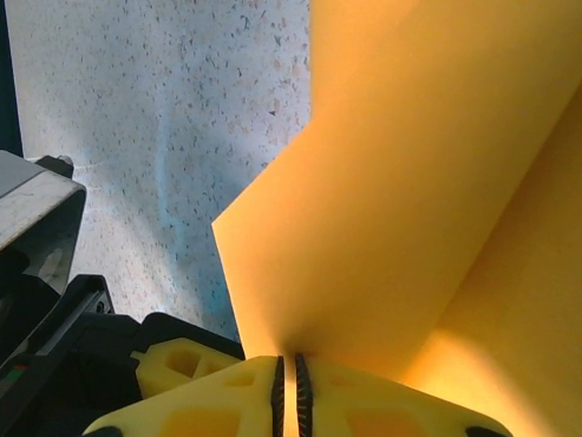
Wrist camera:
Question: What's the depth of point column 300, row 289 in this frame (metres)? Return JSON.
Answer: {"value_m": 0.092}

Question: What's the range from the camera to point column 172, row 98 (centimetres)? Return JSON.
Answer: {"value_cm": 19.2}

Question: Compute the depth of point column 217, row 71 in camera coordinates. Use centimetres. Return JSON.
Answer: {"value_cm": 15.9}

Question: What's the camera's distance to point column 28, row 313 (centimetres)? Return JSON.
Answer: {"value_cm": 11.7}

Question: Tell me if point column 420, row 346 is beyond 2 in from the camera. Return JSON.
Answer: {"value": true}

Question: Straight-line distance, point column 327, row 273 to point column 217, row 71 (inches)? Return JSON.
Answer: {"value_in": 3.9}

